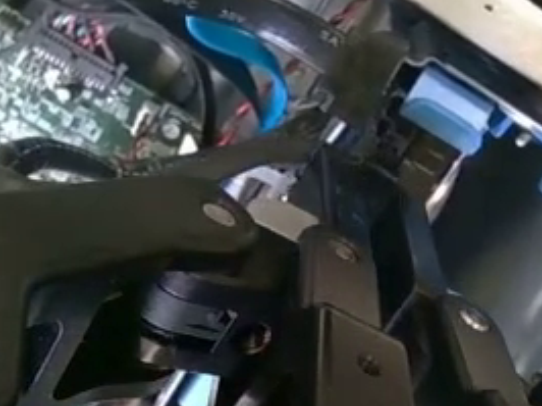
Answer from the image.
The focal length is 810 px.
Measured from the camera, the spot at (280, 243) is 12.6 centimetres away.
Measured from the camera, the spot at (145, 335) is 11.1 centimetres away.
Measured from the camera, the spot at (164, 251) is 10.2 centimetres away.
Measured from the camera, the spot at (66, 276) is 9.0 centimetres away.
